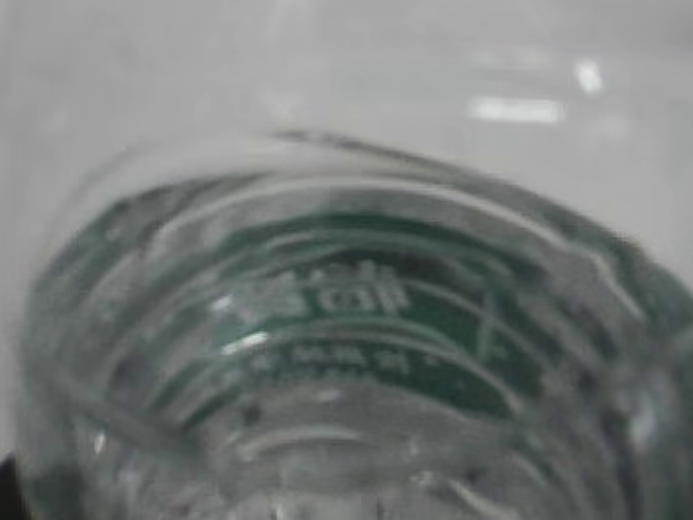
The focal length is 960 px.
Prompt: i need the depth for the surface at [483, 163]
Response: ~27.9cm

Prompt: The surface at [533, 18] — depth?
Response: ~36.4cm

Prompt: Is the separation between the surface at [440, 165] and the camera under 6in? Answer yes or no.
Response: No

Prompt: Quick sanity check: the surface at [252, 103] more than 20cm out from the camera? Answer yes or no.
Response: Yes

